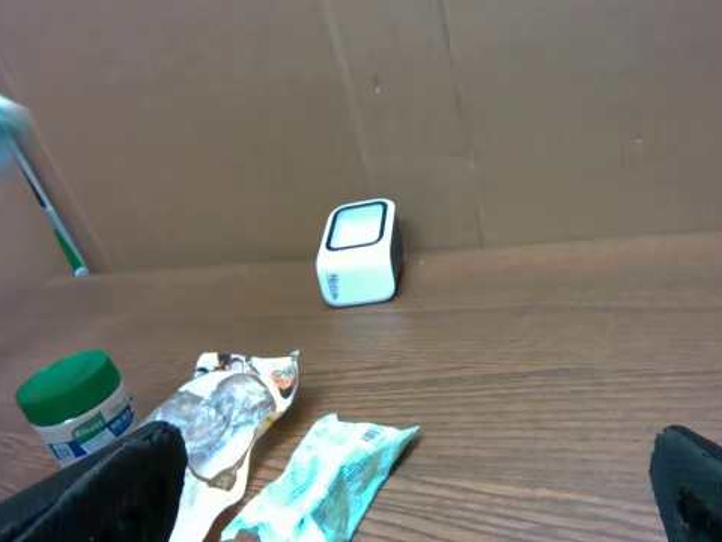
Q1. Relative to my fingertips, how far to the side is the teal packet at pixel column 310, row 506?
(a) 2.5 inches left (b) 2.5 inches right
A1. (a)

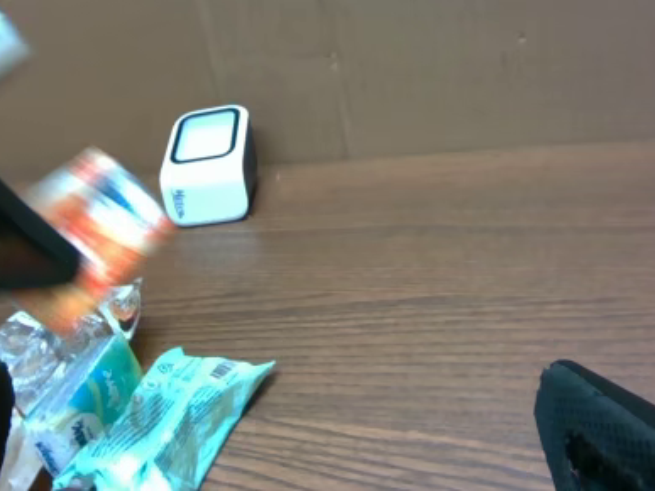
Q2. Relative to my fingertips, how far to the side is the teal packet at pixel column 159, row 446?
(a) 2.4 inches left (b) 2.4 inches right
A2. (a)

